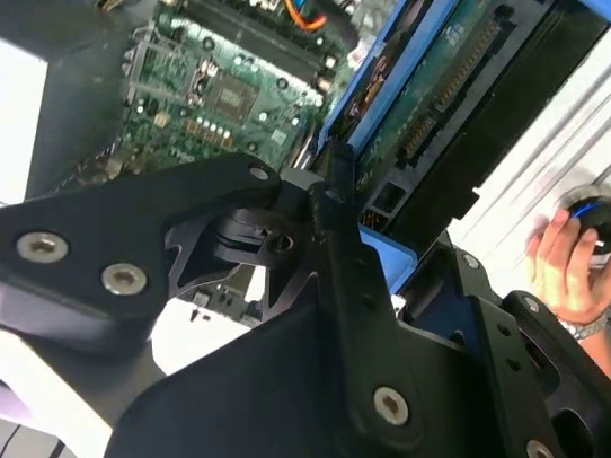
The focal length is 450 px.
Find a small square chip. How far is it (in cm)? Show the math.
Position in the image: (233, 97)
Edge pixels: (213, 88), (251, 107)
Size in pixels = √((251 − 213)² + (107 − 88)²) = 42 px
Actual size ≈ 4.0 cm
Depth = focal length × actual size ÷ size in pixels = 450 × 4.0 ÷ 42 = 42.9 cm
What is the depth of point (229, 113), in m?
0.442
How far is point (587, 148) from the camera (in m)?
0.464
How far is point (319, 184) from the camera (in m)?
0.118
